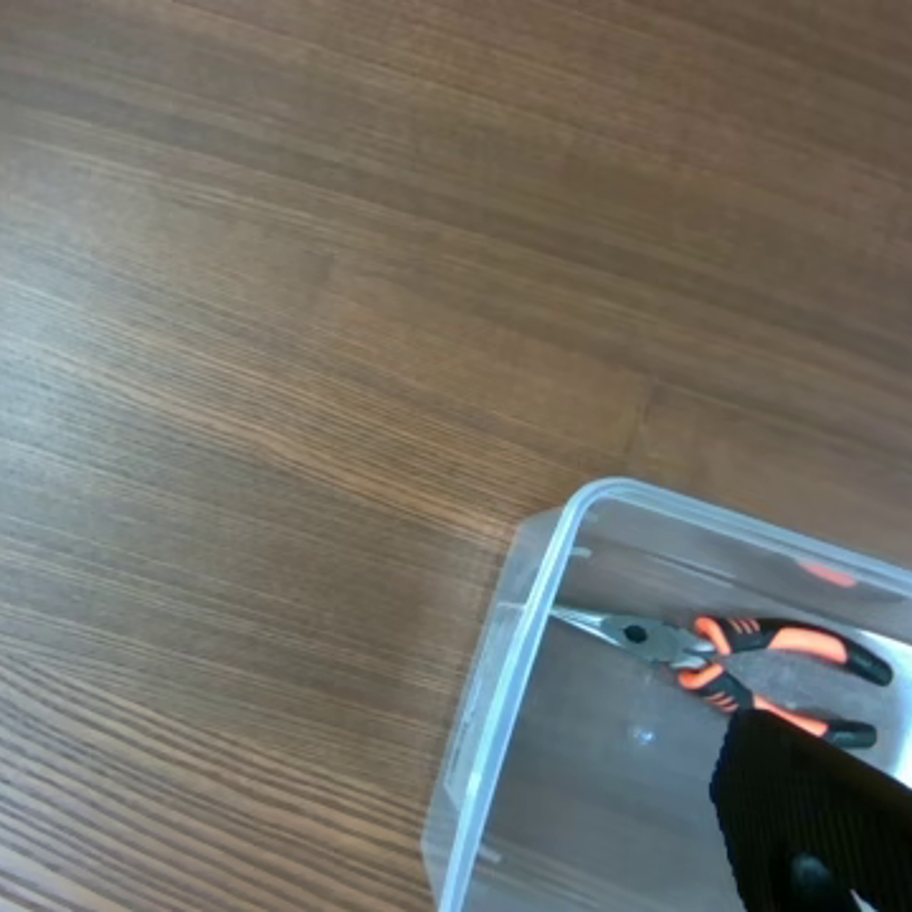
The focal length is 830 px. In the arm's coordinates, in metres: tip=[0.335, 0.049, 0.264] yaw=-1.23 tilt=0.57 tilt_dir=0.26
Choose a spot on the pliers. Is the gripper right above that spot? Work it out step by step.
Pliers: at (675, 647)
Spot straight below the gripper: (302, 603)
Error right in the picture ≈ 0.172 m
Error up in the picture ≈ -0.020 m
Picture right, in the arm's axes = (cos(yaw), sin(yaw)) = (cos(-1.23), sin(-1.23)) = (0.334, -0.942)
Picture up, in the arm's axes = (-sin(yaw), cos(yaw)) = (0.942, 0.334)
Move = error right * picture right + error up * picture up = 0.172 * (0.334, -0.942) + (-0.020) * (0.942, 0.334) = (0.039, -0.169) m
New position = tip + move = (0.335, 0.049) + (0.039, -0.169) = (0.374, -0.120) m
Length of the move = sqrt(0.039^2 + (-0.169)^2) = 0.173 m
Lined up (within 0.02 m)? 0.173 >= 0.02, so no
